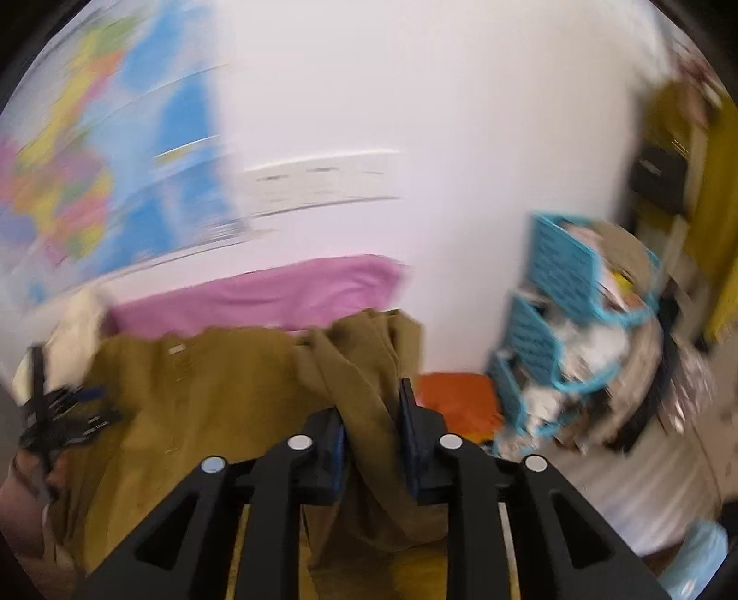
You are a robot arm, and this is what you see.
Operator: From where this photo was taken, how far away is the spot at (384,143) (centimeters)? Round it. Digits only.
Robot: 42
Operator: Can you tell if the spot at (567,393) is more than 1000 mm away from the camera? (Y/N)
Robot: N
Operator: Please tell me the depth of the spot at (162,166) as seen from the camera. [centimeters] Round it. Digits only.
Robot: 34
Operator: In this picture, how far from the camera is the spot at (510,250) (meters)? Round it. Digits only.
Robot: 0.61
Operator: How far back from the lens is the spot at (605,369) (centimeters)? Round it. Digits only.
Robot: 53
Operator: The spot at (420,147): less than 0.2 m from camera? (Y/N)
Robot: N
